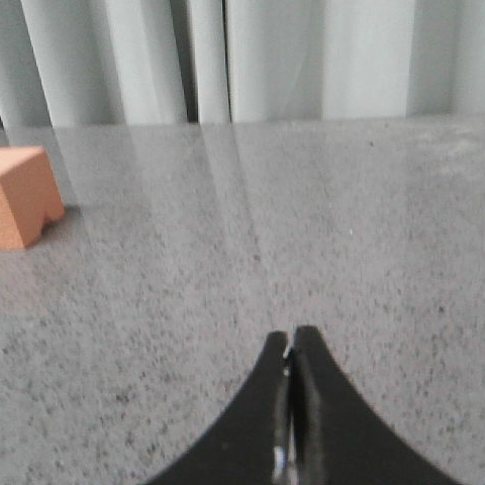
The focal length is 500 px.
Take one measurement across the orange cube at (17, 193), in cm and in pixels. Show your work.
True size ≈ 8.1 cm
Edges: (17, 147), (17, 249)
Size in the image = 249 - 147 = 102 px
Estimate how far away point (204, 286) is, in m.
0.31
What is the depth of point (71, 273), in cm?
33.6
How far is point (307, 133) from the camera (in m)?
0.60
